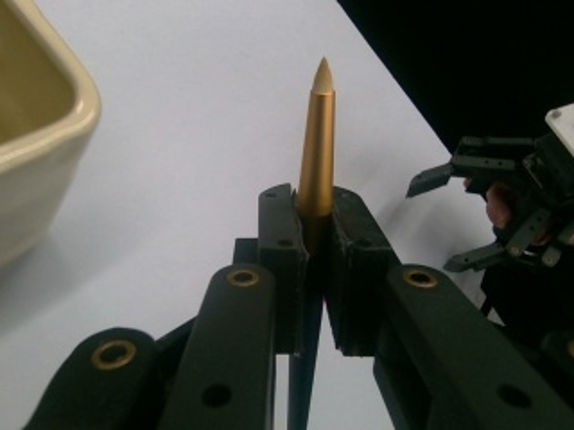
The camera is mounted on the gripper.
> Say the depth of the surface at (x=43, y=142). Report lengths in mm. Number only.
102
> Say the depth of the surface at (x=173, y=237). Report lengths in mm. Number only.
237
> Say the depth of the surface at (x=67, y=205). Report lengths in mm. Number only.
205
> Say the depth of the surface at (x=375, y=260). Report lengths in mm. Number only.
79
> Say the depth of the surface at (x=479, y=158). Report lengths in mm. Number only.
340
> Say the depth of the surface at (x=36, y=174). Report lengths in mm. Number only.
110
